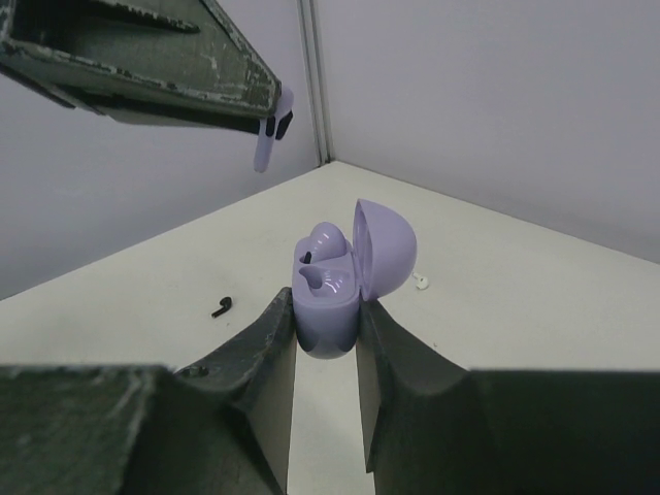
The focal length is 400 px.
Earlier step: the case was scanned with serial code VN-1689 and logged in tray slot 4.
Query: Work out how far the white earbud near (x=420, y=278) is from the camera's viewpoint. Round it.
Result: 50 centimetres
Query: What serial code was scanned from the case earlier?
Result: VN-1689
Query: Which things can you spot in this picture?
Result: A lavender case with its lid up, a lavender earbud, two grippers, a small black earbud-like item, a small white item and a pale table against plain walls.
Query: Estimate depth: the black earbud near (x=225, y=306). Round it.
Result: 49 centimetres
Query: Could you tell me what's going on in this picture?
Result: One gripper holds an open lavender case above a pale table while another gripper at the upper left holds a matching earbud.
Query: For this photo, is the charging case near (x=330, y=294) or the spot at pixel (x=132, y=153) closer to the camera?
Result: the charging case near (x=330, y=294)
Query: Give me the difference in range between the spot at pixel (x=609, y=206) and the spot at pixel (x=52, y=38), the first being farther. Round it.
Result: 40 centimetres
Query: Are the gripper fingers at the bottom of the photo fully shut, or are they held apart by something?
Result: Held partly open by an object
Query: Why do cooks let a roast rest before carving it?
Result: Resting helps the meat hold on to its juices when it is cut.
